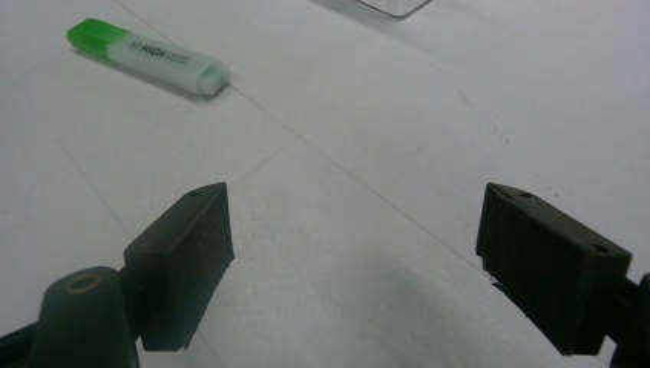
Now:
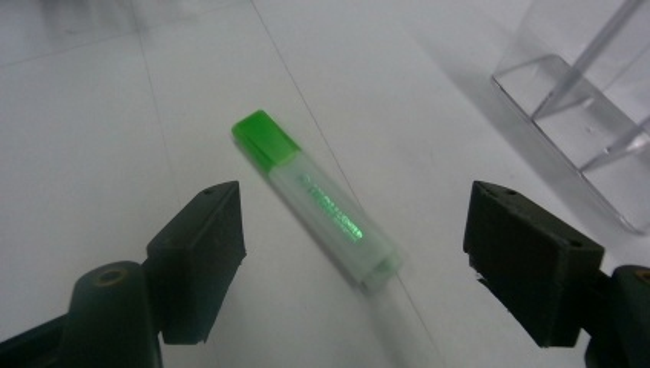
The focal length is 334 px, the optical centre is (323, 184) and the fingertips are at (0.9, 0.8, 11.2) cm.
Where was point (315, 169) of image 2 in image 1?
[144, 38]
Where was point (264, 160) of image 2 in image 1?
[99, 44]
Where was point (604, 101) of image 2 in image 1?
out of view
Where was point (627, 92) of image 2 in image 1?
out of view
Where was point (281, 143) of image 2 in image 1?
[112, 30]
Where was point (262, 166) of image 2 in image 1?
[98, 49]
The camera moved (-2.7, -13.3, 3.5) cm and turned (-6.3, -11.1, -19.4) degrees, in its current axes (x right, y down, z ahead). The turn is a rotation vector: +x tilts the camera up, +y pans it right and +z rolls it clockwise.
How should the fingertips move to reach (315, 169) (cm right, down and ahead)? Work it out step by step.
Match in image 1: (144, 38)
Lens distortion: small
Corrected for the turn = (144, 38) rotated by (6.3, 11.1, 19.4) degrees = (273, -37)
Parallax in y = -37 - 169 = -206 px
Pixels from centre = -37 - 184 = -221 px
Depth = (focal length × move down - pixels from centre × move ahead) / parallax = (334 × (-13.3) - (-221) × 3.5) / (-206) = (-4442.2 - (-773.5)) / (-206) = -3668.7 / (-206) = 17.8 cm
Right of the camera = (x - centre x) × depth / focal length = (315 - 323) × 17.8 / 334 = -0.4 cm
Down from the camera = (y - centre y) × depth / focal length = (169 - 184) × 17.8 / 334 = -0.8 cm
From the fingertips = (right, down, depth) - fingertips = (-0.4, -0.8, 17.8) - (0.9, 0.8, 11.2) = (-1.3, -1.6, 6.6) cm
Between the fingers? no
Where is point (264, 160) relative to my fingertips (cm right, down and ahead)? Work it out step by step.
Match in image 1: (99, 44)
Lens distortion: small
Corrected for the turn = (99, 44) rotated by (6.3, 11.1, 19.4) degrees = (232, -41)
Parallax in y = -41 - 160 = -201 px
Pixels from centre = -41 - 184 = -225 px
Depth = (focal length × move down - pixels from centre × move ahead) / parallax = (334 × (-13.3) - (-225) × 3.5) / (-201) = (-4442.2 - (-787.5)) / (-201) = -3654.7 / (-201) = 18.2 cm
Right of the camera = (x - centre x) × depth / focal length = (264 - 323) × 18.2 / 334 = -3.2 cm
Down from the camera = (y - centre y) × depth / focal length = (160 - 184) × 18.2 / 334 = -1.3 cm
From the fingertips = (right, down, depth) - fingertips = (-3.2, -1.3, 18.2) - (0.9, 0.8, 11.2) = (-4.1, -2.1, 7.0) cm
Between the fingers? no
